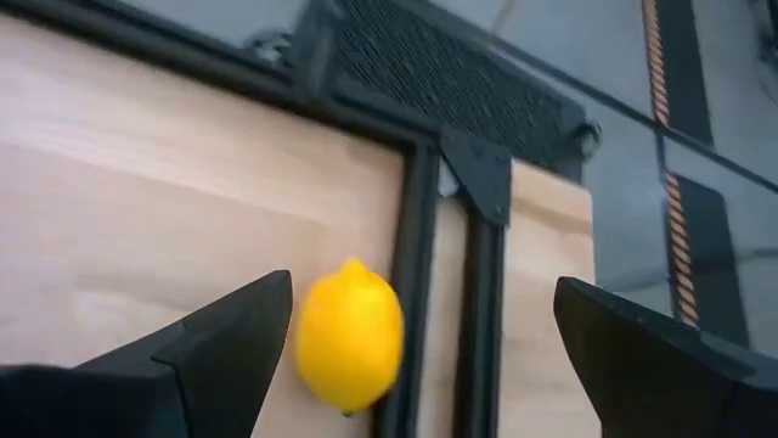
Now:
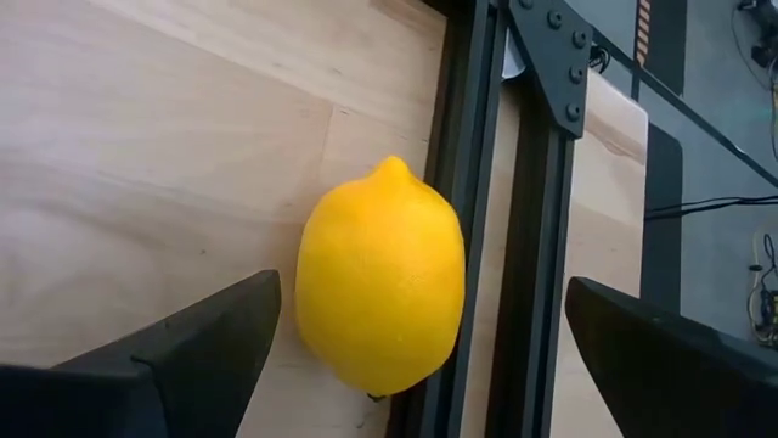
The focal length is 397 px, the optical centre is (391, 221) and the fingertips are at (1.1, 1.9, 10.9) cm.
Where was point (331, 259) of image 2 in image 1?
[314, 324]
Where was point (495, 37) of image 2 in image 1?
[431, 167]
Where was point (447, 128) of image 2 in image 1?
[401, 232]
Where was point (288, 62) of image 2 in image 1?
[294, 202]
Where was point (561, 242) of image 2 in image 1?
[496, 306]
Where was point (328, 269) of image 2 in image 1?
[313, 330]
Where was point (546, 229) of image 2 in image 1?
[483, 297]
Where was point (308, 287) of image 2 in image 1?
[301, 342]
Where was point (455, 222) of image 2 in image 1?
[394, 296]
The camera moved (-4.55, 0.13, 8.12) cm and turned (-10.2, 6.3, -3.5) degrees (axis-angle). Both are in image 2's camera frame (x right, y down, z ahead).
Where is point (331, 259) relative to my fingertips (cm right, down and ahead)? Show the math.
Same point in image 1: (314, 324)
Lens distortion: small
Without the rotation = (314, 324) rotated by (10.2, -6.3, 3.5) degrees = (266, 247)
Shift in x = 266 - 331 = -65 px
Pixels from centre = 266 - 391 = -125 px
Depth = (focal length × move right - pixels from centre × move ahead) / shift = (397 × (-4.55) - (-125) × 8.12) / (-65) = (-1806.35 - (-1015)) / (-65) = -791.35 / (-65) = 12.2 cm
Right of the camera = (x - centre x) × depth / focal length = (331 - 391) × 12.2 / 397 = -1.8 cm
Down from the camera = (y - centre y) × depth / focal length = (259 - 221) × 12.2 / 397 = 1.2 cm
Offset = (right, down, depth) - fingertips = (-1.8, 1.2, 12.2) - (1.1, 1.9, 10.9) = (-2.9, -0.7, 1.3) cm
Between the fingers? no
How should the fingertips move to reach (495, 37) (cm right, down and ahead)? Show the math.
Same point in image 1: (431, 167)
Lens distortion: small
Without the rotation = (431, 167) rotated by (10.2, -6.3, 3.5) degrees = (393, 94)
Shift in x = 393 - 495 = -102 px
Pixels from centre = 393 - 391 = 2 px
Depth = (focal length × move right - pixels from centre × move ahead) / shift = (397 × (-4.55) - 2 × 8.12) / (-102) = (-1806.35 - 16.24) / (-102) = -1822.59 / (-102) = 17.9 cm
Right of the camera = (x - centre x) × depth / focal length = (495 - 391) × 17.9 / 397 = 4.7 cm
Down from the camera = (y - centre y) × depth / focal length = (37 - 221) × 17.9 / 397 = -8.3 cm
Offset = (right, down, depth) - fingertips = (4.7, -8.3, 17.9) - (1.1, 1.9, 10.9) = (3.6, -10.2, 7.0) cm
Between the fingers? no
